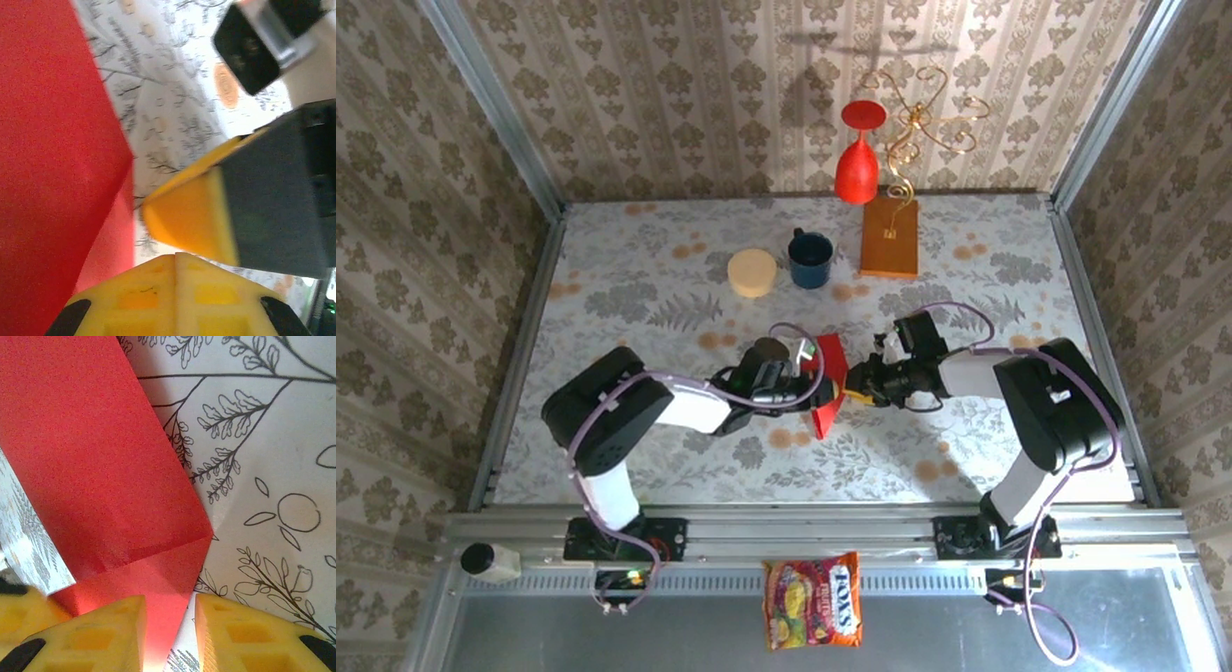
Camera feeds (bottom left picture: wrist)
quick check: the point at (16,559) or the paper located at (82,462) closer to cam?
Looks like the paper located at (82,462).
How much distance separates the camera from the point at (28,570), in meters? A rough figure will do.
Depth: 0.41 m.
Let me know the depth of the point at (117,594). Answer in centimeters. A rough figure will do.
11 cm, roughly.
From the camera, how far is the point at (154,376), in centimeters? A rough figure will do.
It's about 7 cm away.
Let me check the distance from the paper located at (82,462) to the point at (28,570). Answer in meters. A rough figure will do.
My estimate is 0.37 m.
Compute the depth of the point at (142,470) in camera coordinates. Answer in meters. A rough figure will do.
Estimated at 0.09 m.
